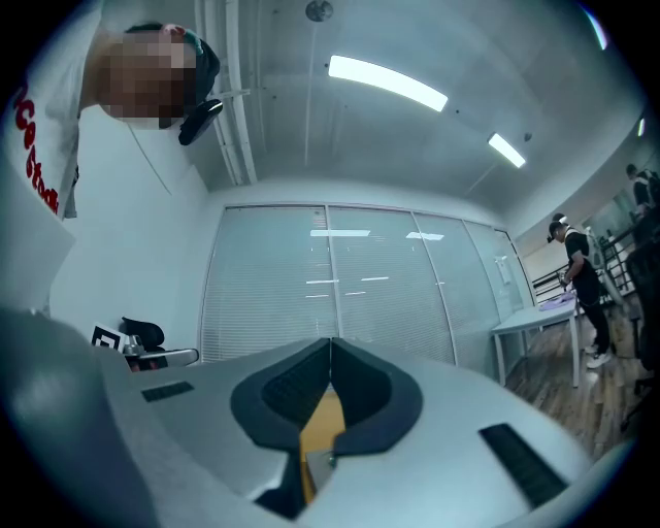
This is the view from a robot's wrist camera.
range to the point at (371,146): 78.9in
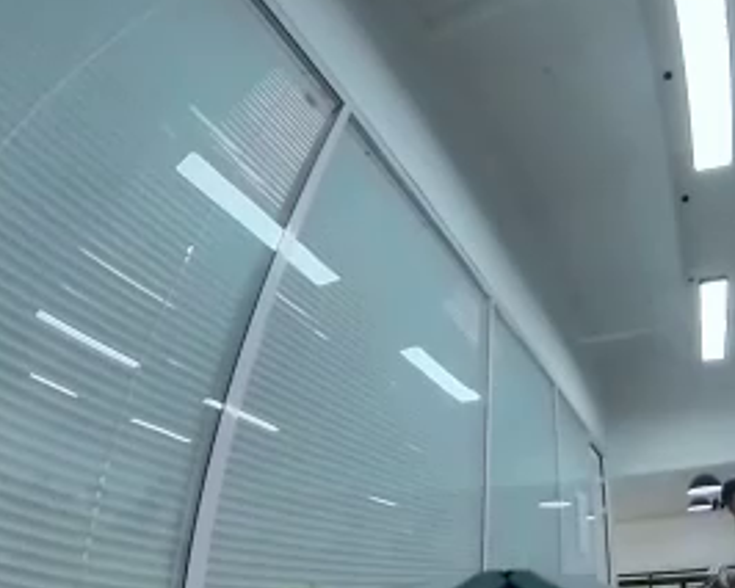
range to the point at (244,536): 26.6in
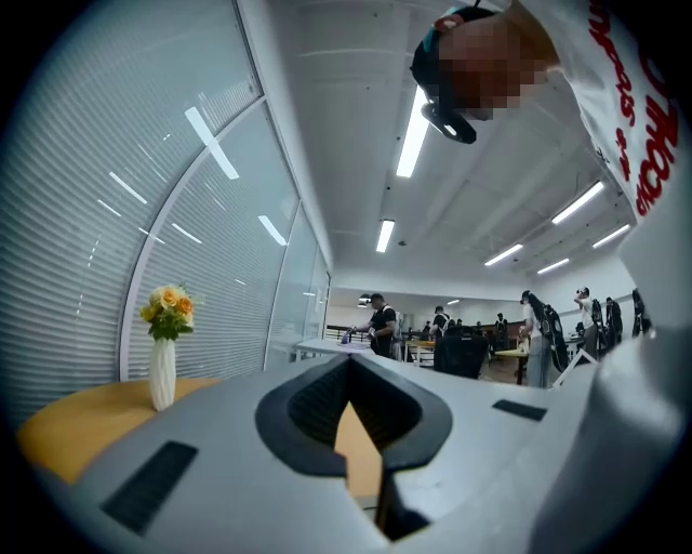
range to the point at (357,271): 176.2in
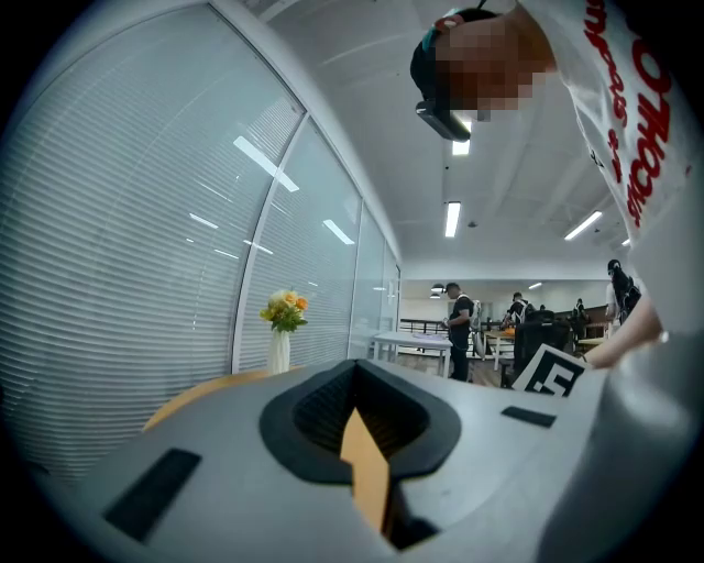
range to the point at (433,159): 86.1in
